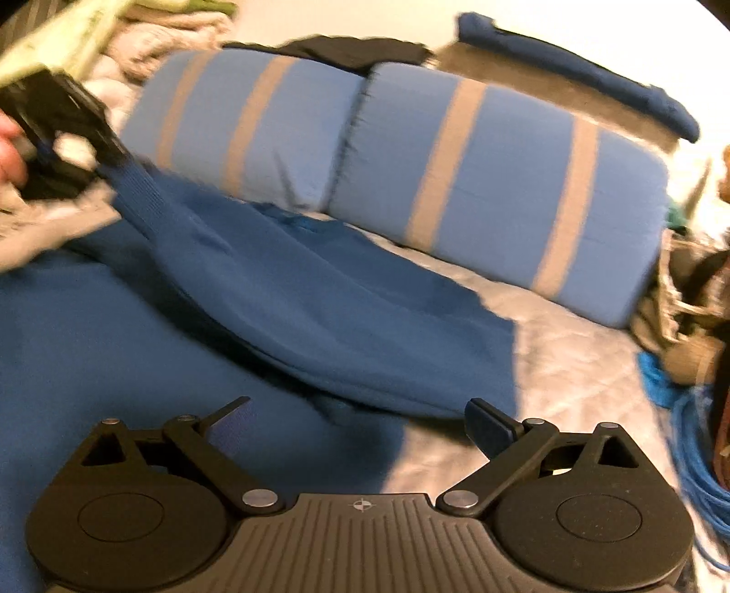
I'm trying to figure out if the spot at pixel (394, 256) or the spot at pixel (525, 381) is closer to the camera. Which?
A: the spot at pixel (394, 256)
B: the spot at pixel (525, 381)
B
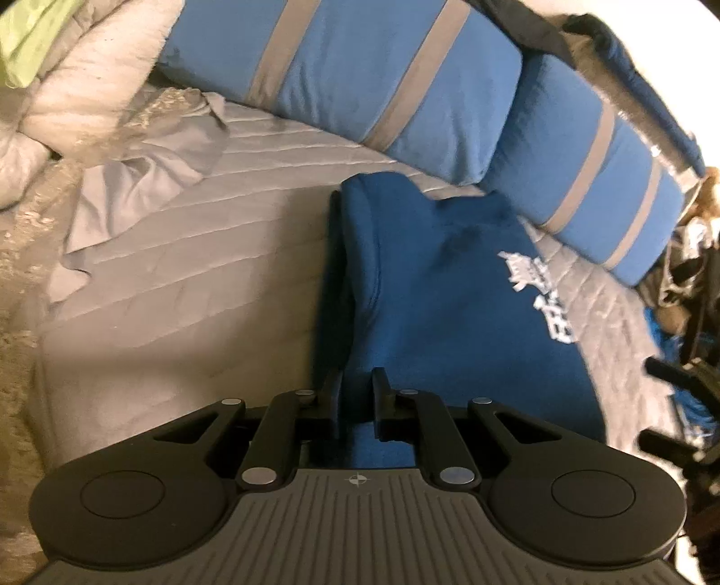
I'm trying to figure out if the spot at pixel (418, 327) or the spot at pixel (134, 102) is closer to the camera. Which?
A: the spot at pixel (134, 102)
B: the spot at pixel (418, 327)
B
